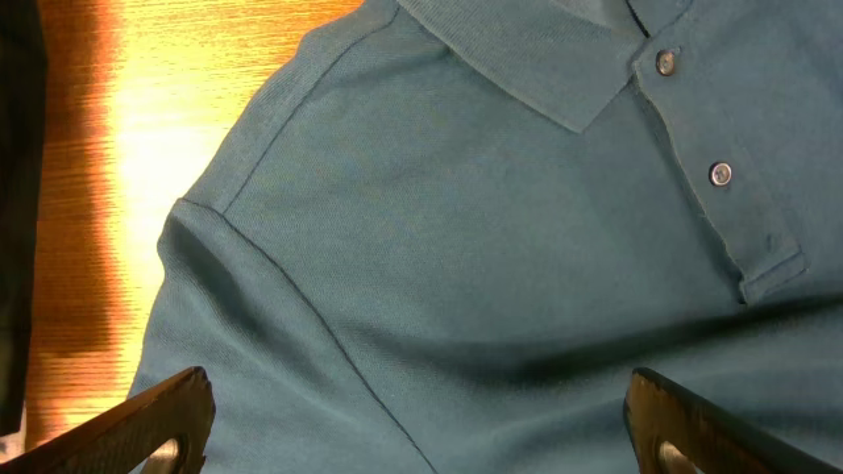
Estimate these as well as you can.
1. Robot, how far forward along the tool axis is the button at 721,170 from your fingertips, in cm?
Around 11.0 cm.
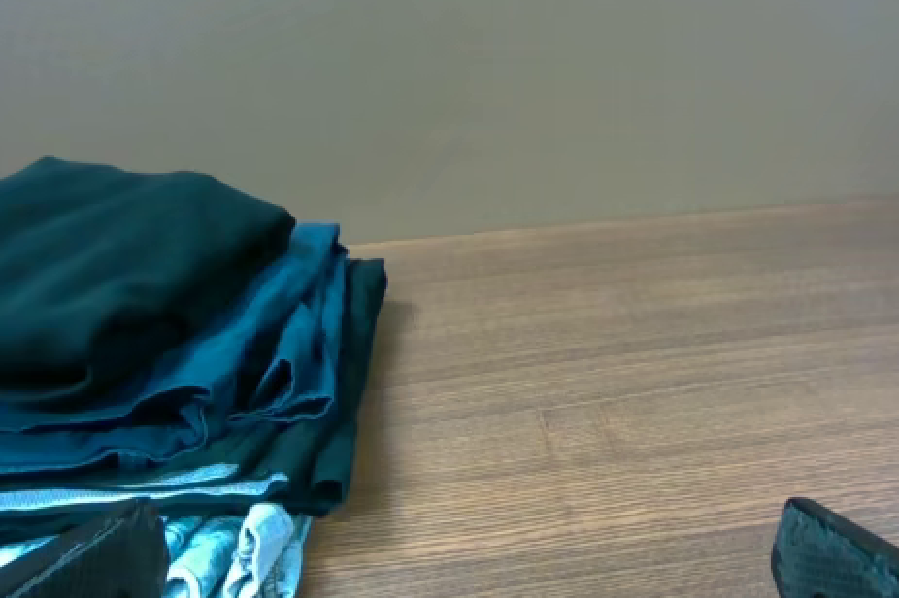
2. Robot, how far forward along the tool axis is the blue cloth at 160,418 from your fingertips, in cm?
Around 15.9 cm.
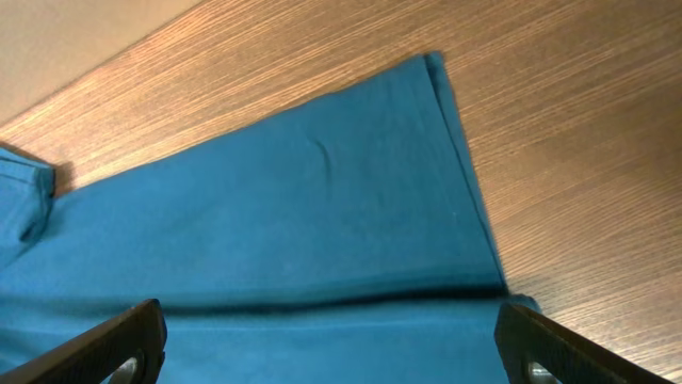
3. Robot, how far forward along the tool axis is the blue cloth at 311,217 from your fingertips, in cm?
Around 22.8 cm.
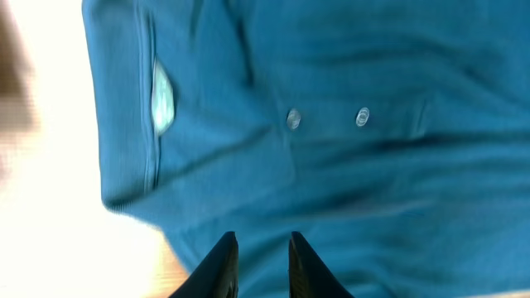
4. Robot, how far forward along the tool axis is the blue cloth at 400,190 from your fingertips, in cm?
Around 14.7 cm.
